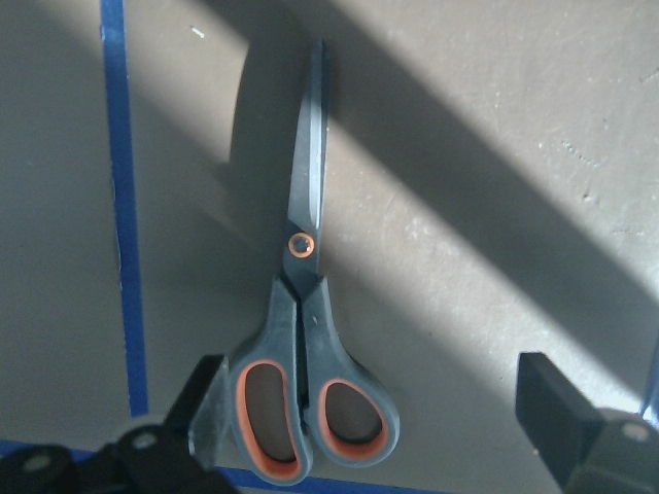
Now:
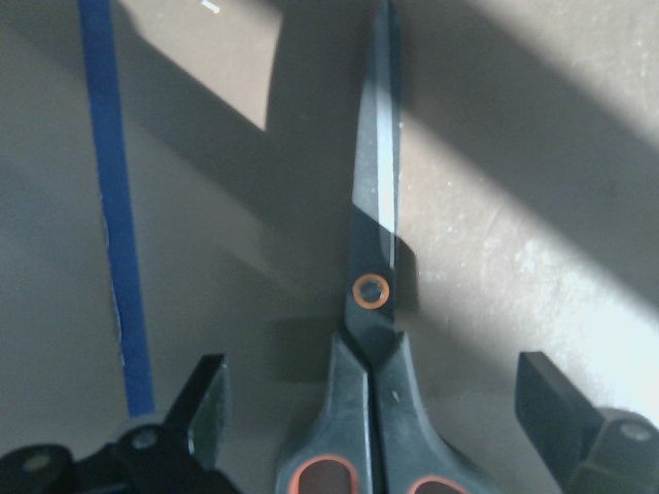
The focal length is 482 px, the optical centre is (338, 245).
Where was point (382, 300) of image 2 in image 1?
[308, 251]
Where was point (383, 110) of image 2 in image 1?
[315, 118]
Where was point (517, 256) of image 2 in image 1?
[406, 228]
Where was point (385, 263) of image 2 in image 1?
[312, 226]
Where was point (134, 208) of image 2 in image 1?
[135, 174]
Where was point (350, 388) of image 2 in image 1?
[282, 311]
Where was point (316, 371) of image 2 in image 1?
[262, 301]
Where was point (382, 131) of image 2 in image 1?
[314, 132]
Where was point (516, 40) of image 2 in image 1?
[411, 76]
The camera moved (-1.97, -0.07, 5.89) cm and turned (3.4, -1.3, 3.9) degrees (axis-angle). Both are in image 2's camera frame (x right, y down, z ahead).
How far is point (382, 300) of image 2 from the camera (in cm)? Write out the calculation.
Same point in image 1: (308, 251)
Lens distortion: small
Without the rotation = (308, 251) rotated by (-3.4, 1.3, -3.9) degrees = (320, 281)
Disparity in x = 320 - 382 = -62 px
Pixels from centre = 320 - 338 = -18 px
Depth = (focal length · move right - pixels from centre · move ahead) / disparity = (482 · (-1.97) - (-18) · 5.89) / (-62) = (-949.54 - (-106.02)) / (-62) = -843.52 / (-62) = 13.6 cm
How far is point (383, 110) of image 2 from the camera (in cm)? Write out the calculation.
Same point in image 1: (315, 118)
Lens distortion: small
Without the rotation = (315, 118) rotated by (-3.4, 1.3, -3.9) degrees = (319, 150)
Disparity in x = 319 - 383 = -64 px
Pixels from centre = 319 - 338 = -19 px
Depth = (focal length · move right - pixels from centre · move ahead) / disparity = (482 · (-1.97) - (-19) · 5.89) / (-64) = (-949.54 - (-111.91)) / (-64) = -837.63 / (-64) = 13.1 cm
